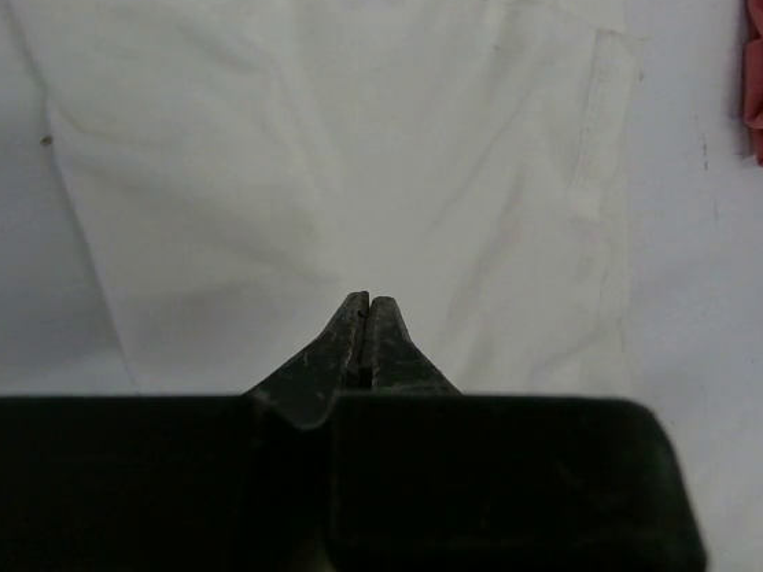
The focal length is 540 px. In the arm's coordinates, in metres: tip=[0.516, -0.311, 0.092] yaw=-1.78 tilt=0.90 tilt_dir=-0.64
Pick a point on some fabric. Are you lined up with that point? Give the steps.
Fabric: at (309, 109)
Where the gripper would land if it went straight down: (297, 277)
Gap right in the image: about 0.005 m
Gap up in the image: about 0.063 m
Image right, in the arm's axes = (cos(yaw), sin(yaw)) = (cos(-1.78), sin(-1.78)) = (-0.208, -0.978)
Image up, in the arm's axes = (-sin(yaw), cos(yaw)) = (0.978, -0.208)
Move = gap right * image right + gap up * image up = 0.005 * (-0.208, -0.978) + 0.063 * (0.978, -0.208) = (0.061, -0.018) m
Target = tip + move = (0.516, -0.311) + (0.061, -0.018) = (0.577, -0.329) m
Distance to move = sqrt(0.061^2 + (-0.018)^2) = 0.064 m
Lined up (within 0.02 m)? 0.064 >= 0.02, so no
